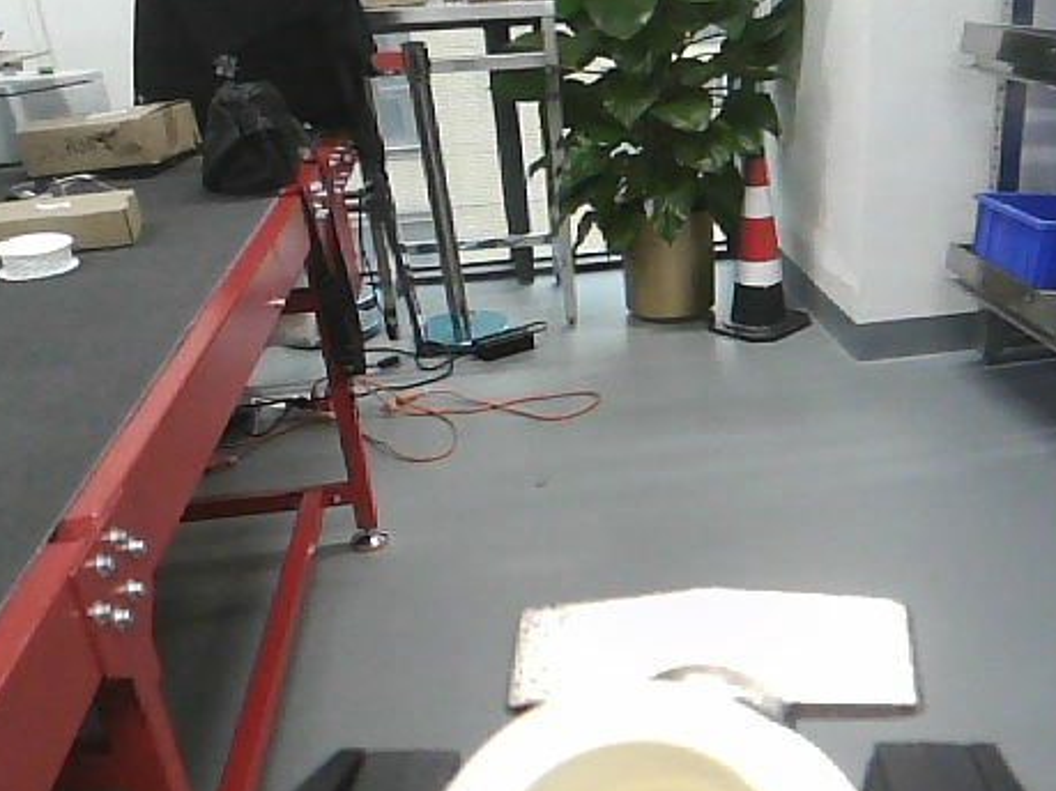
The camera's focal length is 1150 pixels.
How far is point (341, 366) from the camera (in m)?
2.08
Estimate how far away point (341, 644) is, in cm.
199.6
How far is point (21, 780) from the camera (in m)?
0.72
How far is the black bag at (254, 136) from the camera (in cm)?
186.0
